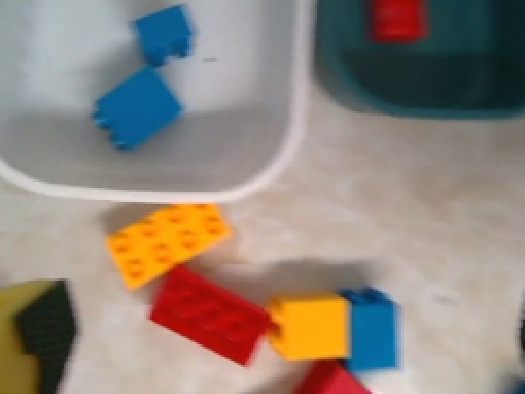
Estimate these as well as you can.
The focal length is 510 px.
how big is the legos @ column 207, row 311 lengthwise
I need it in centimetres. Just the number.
6.3
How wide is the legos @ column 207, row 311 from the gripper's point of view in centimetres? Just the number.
3.3
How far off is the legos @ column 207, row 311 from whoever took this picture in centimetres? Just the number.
28.7
